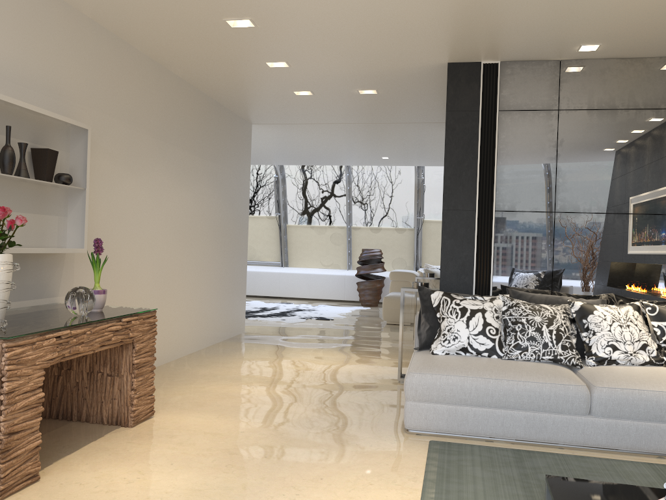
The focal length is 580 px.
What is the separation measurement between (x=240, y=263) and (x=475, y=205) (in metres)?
3.74

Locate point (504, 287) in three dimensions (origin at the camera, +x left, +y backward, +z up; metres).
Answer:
(-1.49, -5.03, -0.33)

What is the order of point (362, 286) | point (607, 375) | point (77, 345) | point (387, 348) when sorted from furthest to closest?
point (362, 286) > point (387, 348) > point (607, 375) > point (77, 345)

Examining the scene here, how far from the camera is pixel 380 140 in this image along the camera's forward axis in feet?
29.3

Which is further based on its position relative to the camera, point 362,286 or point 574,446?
point 362,286

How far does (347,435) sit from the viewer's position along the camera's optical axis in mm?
3761

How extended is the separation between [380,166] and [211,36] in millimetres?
8181

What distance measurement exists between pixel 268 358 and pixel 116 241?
2.18m

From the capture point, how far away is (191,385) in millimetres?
4923

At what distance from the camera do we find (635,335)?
13.5 feet

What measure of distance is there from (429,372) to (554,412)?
806 mm

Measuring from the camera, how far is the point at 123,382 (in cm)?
376

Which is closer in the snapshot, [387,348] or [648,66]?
[648,66]

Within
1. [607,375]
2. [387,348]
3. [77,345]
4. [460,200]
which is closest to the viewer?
[77,345]

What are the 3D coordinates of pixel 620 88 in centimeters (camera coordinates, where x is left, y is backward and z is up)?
(-242, -486, 136)

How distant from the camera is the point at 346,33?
4527 millimetres

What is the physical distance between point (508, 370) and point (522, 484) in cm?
93

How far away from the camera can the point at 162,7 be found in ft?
13.6

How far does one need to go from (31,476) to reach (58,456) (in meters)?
0.39

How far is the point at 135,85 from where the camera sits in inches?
199

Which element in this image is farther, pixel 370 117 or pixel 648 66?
pixel 370 117

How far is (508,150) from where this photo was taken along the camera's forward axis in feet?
16.5

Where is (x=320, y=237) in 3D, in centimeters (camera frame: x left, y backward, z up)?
(30, -1342, 30)
